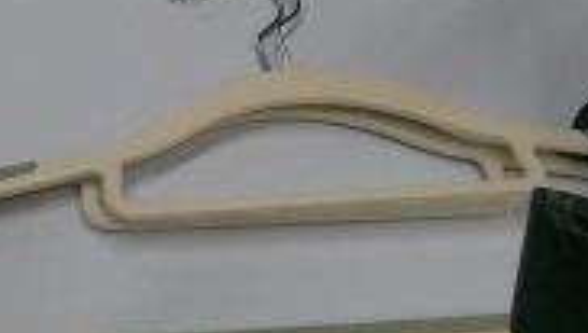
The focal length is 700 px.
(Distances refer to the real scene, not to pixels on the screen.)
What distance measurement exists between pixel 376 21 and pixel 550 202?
25.0 cm

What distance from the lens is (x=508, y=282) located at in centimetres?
24.5

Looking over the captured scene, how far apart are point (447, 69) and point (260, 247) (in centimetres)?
13.1

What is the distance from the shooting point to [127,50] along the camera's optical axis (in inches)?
11.66

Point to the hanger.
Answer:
(311,101)

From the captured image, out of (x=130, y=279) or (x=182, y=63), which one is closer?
(x=130, y=279)

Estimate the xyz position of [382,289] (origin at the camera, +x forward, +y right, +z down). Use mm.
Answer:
(234, 27, 40)

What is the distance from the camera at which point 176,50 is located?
0.988 ft

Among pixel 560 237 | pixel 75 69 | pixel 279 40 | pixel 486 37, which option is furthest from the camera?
pixel 486 37

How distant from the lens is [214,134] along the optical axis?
0.271 metres

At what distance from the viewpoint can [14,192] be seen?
231 mm

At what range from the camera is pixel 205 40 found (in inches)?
12.16

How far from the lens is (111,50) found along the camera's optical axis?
29.5 centimetres

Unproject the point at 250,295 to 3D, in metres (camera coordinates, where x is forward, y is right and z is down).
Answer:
(0.223, -0.014, 0.041)

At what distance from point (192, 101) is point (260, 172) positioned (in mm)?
42

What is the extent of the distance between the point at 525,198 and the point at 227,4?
0.505 feet

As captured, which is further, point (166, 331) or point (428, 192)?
point (428, 192)

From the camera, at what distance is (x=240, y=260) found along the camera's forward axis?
0.762 feet
